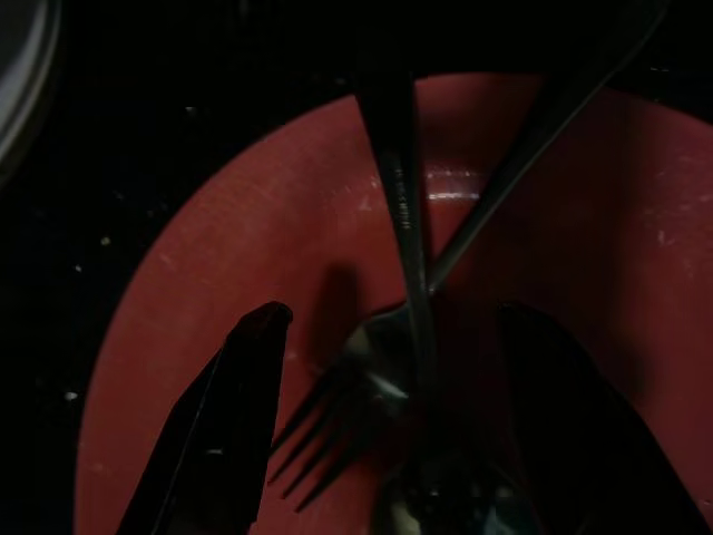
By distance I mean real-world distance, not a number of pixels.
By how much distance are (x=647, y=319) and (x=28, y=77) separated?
0.27 meters

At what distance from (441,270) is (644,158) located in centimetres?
6.0

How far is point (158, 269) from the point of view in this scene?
0.15 m

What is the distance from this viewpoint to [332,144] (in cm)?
14.4

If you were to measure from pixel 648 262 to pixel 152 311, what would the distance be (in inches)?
5.82

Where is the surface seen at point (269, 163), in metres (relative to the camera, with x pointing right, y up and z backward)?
(-0.030, 0.033, -0.148)

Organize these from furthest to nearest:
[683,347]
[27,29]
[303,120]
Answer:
1. [27,29]
2. [303,120]
3. [683,347]

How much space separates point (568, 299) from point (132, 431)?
0.444 feet

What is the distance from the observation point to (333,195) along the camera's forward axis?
0.477 feet

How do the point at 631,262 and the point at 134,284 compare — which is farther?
the point at 134,284

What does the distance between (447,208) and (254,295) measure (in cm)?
6.7

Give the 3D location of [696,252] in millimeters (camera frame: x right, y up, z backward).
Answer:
(85, 3, -113)

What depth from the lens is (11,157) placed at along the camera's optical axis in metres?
0.20

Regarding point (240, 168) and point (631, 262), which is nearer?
point (631, 262)

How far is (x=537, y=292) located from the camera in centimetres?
12.5

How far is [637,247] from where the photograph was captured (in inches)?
4.70

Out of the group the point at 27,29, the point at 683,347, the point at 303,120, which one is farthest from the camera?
the point at 27,29

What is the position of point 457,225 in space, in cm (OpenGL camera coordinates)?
(2.9, 1.2, -13.4)

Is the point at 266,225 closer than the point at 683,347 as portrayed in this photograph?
No

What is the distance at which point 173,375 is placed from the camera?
0.14m

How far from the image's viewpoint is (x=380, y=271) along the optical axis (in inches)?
5.55

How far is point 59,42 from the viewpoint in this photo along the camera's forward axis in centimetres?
21.8

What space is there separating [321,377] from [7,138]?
181 mm
